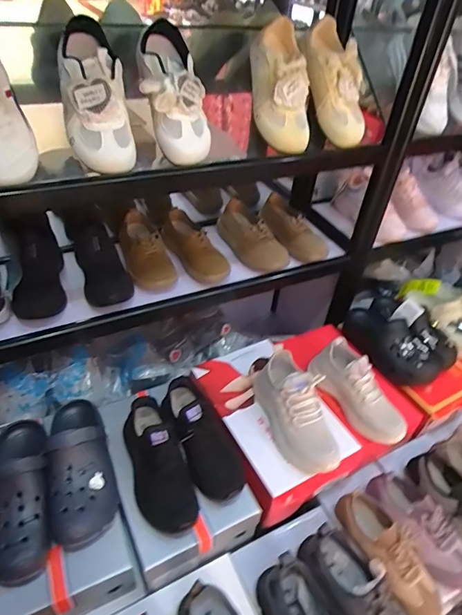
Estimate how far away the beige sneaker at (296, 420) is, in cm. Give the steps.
Edges: (273, 353), (318, 473)
Physical span across the view ≈ 23.5 cm
Span in pixels = √((318 − 273)² + (473 − 353)²) = 128 px
Focal length ≈ 420 px
Distance = focal length × physical span / span in pixels = 420 × 23.5 / 128 = 77.1 cm
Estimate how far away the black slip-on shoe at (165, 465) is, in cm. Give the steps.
Edges: (141, 396), (175, 534)
Physical span across the view ≈ 23.8 cm
Span in pixels = √((175 − 141)² + (534 − 396)²) = 142 px
Distance = focal length × physical span / span in pixels = 420 × 23.8 / 142 = 70.4 cm
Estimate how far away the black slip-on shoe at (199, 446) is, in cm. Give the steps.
Edges: (176, 377), (229, 500)
Physical span across the view ≈ 23.6 cm
Span in pixels = √((229 − 176)² + (500 − 377)²) = 134 px
Distance = focal length × physical span / span in pixels = 420 × 23.6 / 134 = 74.0 cm
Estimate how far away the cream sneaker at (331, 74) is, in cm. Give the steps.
Edges: (325, 15), (356, 146)
Physical span across the view ≈ 25.7 cm
Span in pixels = √((356 − 325)² + (146 − 15)²) = 135 px
Distance = focal length × physical span / span in pixels = 420 × 25.7 / 135 = 80.0 cm
